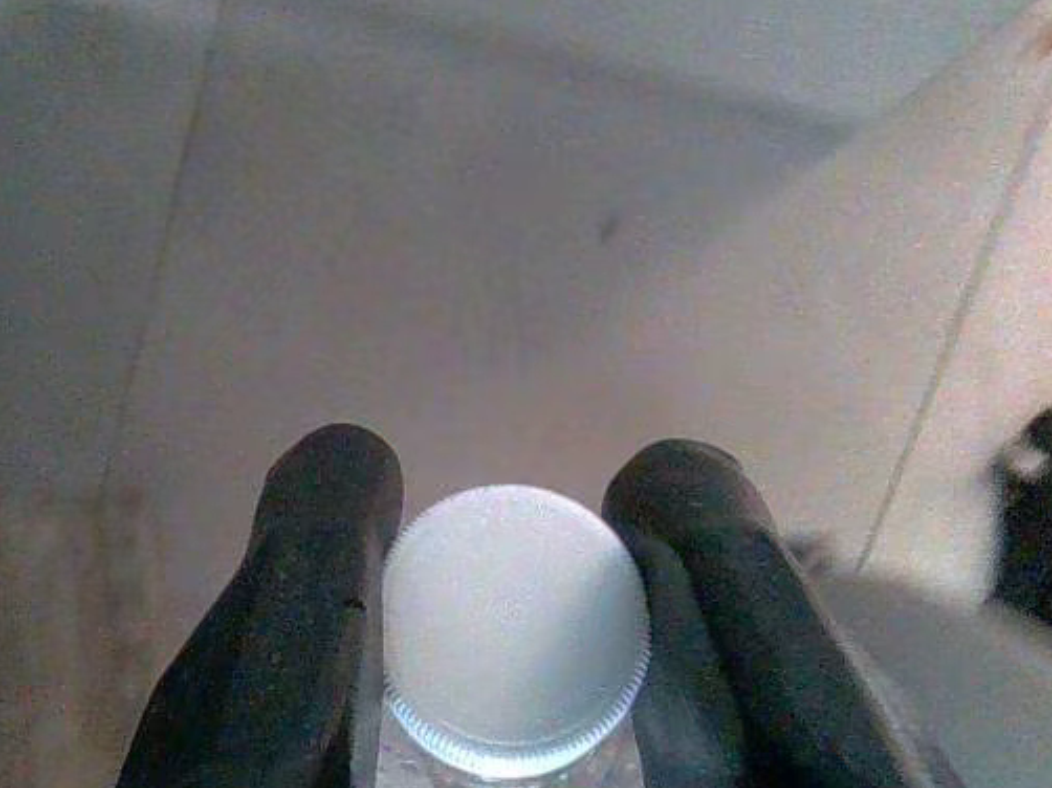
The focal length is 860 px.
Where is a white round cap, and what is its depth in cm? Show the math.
Location: (514, 608)
Edge pixels: (516, 487), (516, 776)
Apparent span = 776 − 487 = 289 px
True span ≈ 2.9 cm
Distance from the camera = focal length × true span / apparent span = 860 × 2.9 / 289 = 8.6 cm
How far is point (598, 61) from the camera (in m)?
0.603
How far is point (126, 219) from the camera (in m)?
0.671
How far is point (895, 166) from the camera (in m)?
0.595
